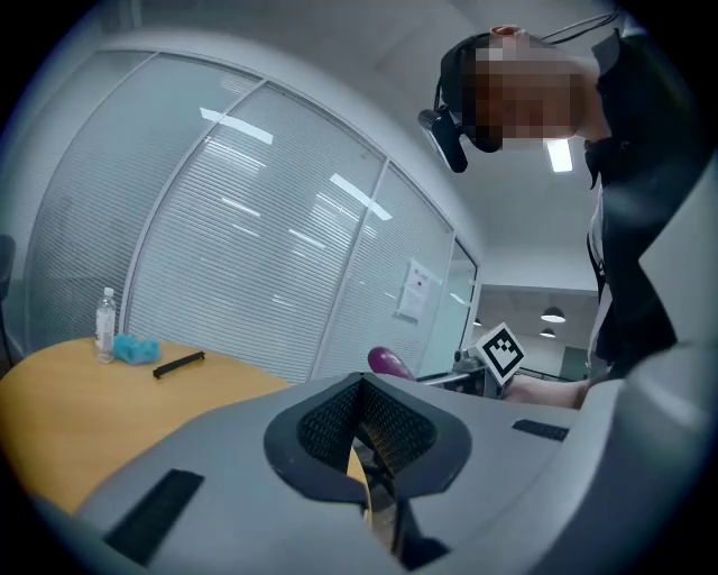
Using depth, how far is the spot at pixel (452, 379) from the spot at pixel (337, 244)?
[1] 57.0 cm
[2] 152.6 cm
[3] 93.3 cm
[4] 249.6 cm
3
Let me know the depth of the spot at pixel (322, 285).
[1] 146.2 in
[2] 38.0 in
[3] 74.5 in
2
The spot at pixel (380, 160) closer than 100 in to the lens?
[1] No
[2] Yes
2
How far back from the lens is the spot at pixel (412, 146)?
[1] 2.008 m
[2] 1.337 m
2
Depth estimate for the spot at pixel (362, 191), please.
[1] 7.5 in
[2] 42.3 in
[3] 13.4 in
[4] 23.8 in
2
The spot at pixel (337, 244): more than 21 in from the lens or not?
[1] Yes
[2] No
1
